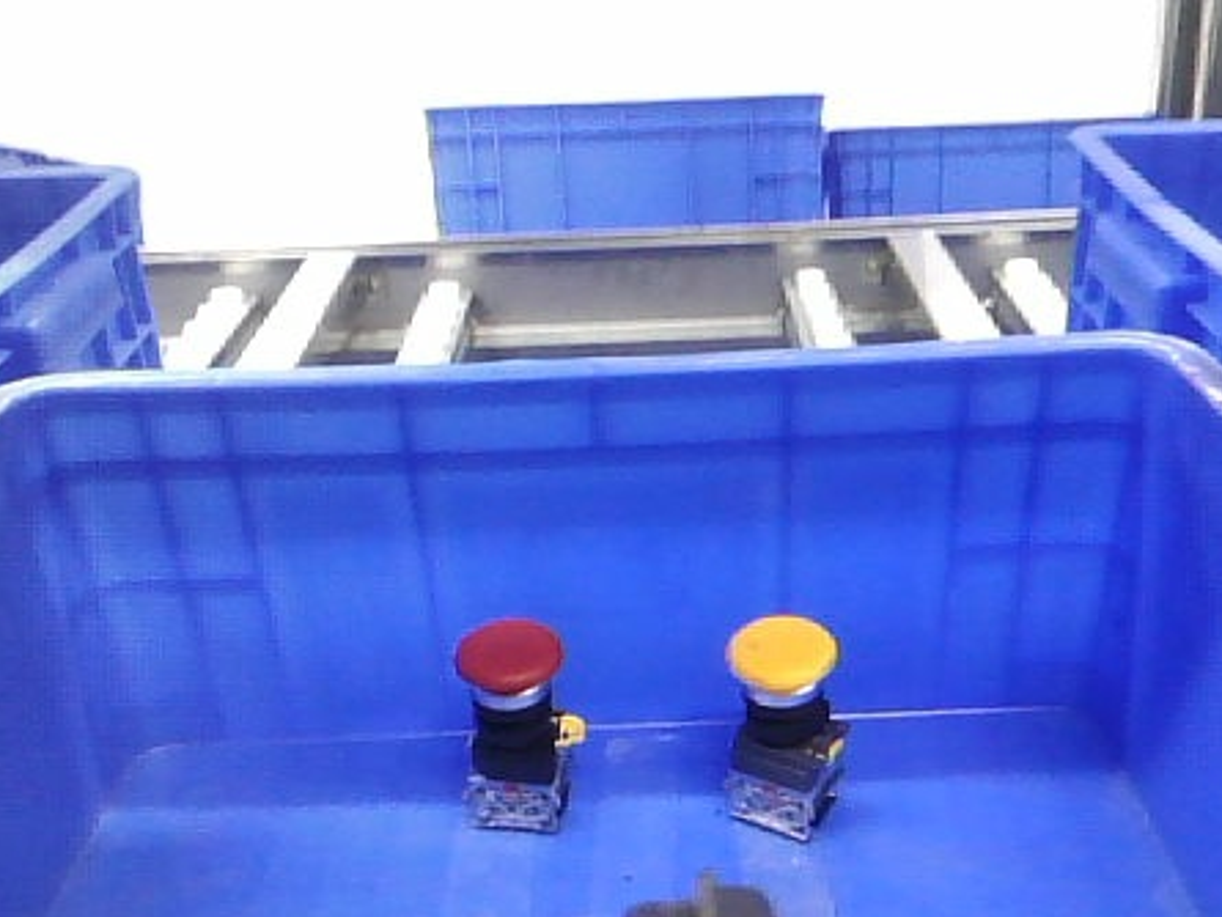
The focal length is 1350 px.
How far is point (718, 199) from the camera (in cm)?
151.6
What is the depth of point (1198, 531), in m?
0.45
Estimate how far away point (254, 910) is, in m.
0.49
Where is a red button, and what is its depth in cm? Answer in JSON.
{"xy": [506, 657], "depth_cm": 48.3}
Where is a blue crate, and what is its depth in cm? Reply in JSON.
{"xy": [646, 163], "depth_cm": 150.4}
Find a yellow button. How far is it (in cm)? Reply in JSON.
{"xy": [781, 652], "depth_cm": 47.4}
